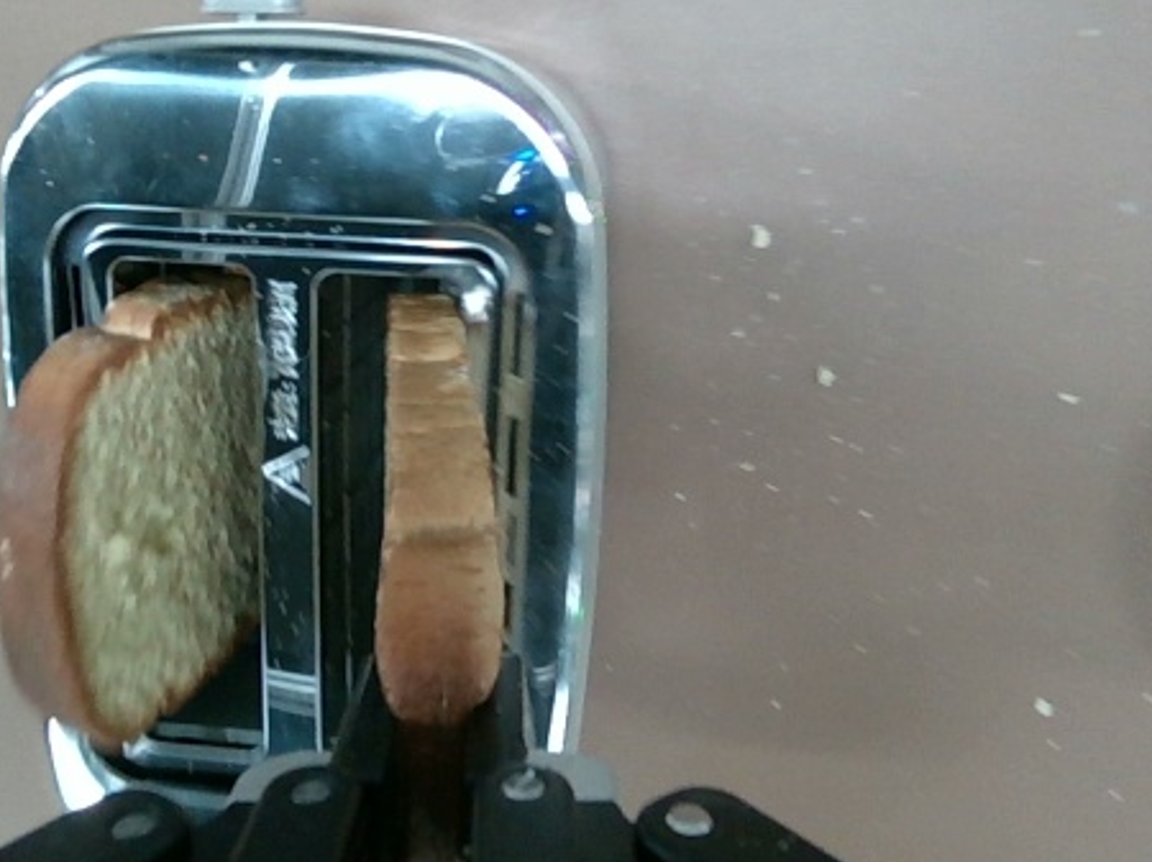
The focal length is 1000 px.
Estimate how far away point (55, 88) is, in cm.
23.6
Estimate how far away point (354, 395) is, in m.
0.25
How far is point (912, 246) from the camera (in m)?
0.40
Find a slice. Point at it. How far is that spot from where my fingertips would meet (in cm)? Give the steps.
Where the fingertips would meet: at (440, 710), depth ≈ 16.4 cm
Slice: at (126, 477), depth ≈ 22.9 cm
Forward = object depth - fingertip depth = 22.9 - 16.4 = 6.5 cm
Right of the fingertips ≈ -7.7 cm
Down from the fingertips ≈ -2.9 cm
Straight-line distance = √(forward² + right² + down²) = √(6.5² + (-7.7)² + (-2.9)²) = 10.5 cm
